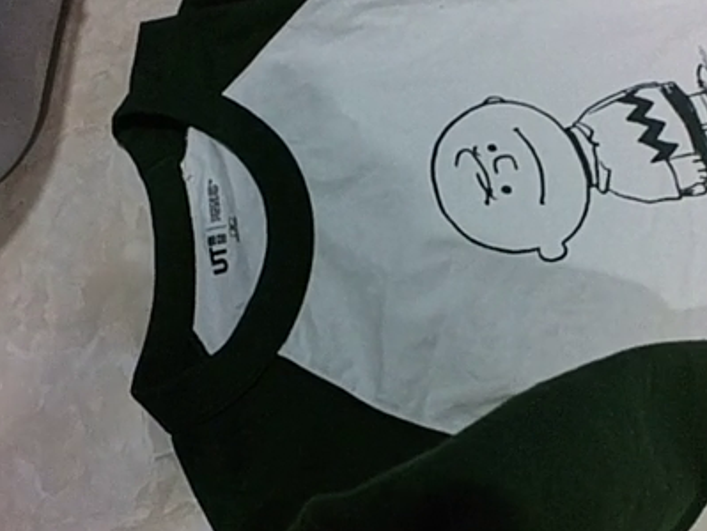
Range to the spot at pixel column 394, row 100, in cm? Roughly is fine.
~34 cm.
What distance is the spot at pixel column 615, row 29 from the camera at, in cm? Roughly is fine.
~35 cm.
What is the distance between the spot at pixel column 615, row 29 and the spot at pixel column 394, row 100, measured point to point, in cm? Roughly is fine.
~16 cm.
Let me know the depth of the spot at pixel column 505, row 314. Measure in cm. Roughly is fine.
~30 cm.
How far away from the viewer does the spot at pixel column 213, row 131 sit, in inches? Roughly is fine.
~13 in.
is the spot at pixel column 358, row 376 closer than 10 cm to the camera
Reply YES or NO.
NO.
